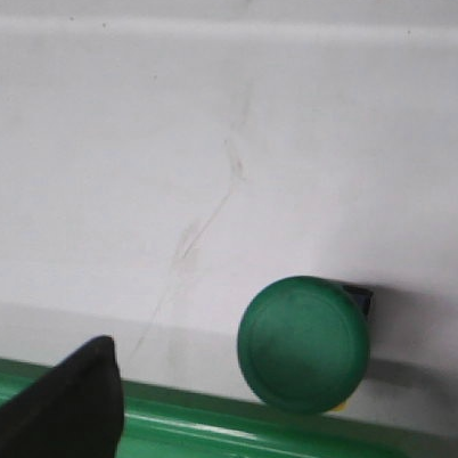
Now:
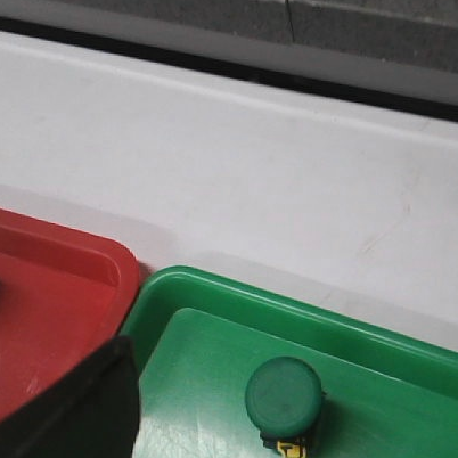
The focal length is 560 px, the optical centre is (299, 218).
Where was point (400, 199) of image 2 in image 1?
[225, 152]
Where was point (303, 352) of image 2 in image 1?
hidden
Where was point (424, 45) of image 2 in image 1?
out of view
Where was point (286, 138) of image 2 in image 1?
[35, 77]
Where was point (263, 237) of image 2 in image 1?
[31, 261]
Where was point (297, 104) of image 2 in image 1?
[42, 9]
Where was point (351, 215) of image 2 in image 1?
[155, 196]
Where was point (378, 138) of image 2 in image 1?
[177, 45]
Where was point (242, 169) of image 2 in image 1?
out of view
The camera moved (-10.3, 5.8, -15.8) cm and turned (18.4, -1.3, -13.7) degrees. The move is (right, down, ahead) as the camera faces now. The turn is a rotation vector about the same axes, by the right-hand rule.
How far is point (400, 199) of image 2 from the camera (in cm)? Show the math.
In image 1: (225, 152)
Lens distortion: small
Corrected for the turn = (225, 152) rotated by (-18.4, 1.3, 13.7) degrees = (233, 317)
Disparity in x = 233 − 400 = -167 px
Pixels from centre = 233 − 299 = -66 px
Depth = (focal length × move right − pixels from centre × move ahead) / disparity = (560 × (-10.3) − (-66) × (-15.8)) / (-167) = (-5768 − 1042.8) / (-167) = -6810.8 / (-167) = 40.8 cm
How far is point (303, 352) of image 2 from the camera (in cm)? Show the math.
In image 1: hidden, so can't triangulate
Estimated depth ≈ 35.9 cm
